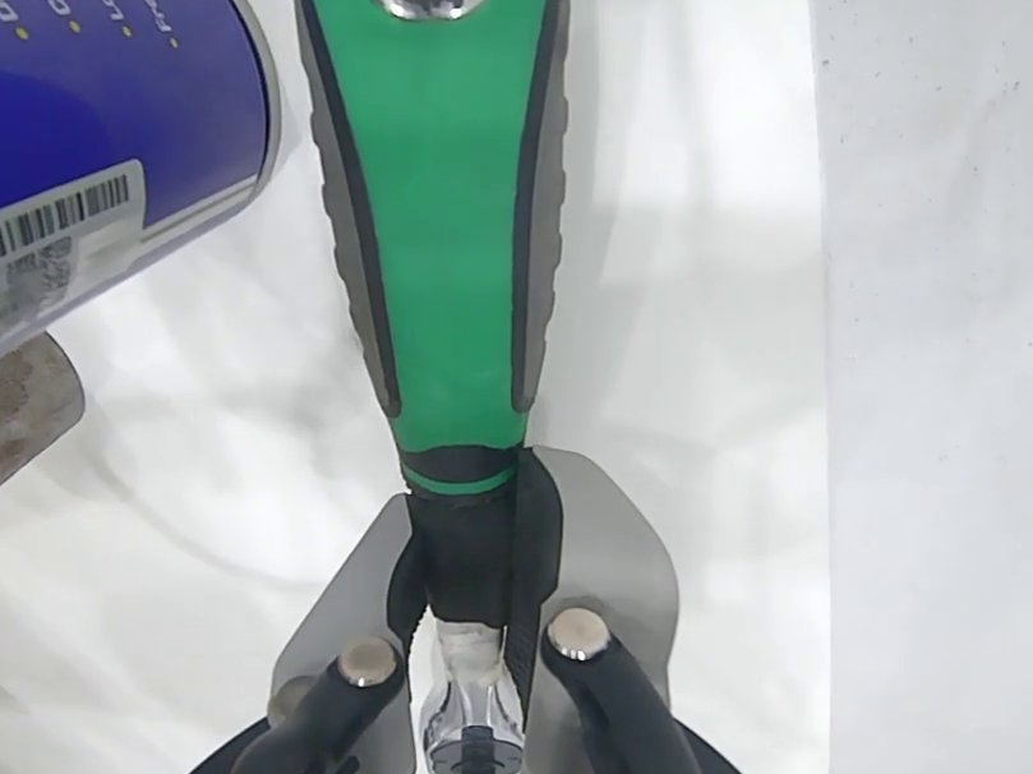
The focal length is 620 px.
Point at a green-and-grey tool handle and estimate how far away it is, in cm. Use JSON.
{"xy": [434, 50], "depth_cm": 6.0}
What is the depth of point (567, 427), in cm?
12.1
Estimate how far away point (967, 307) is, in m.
0.64
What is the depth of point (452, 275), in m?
0.07
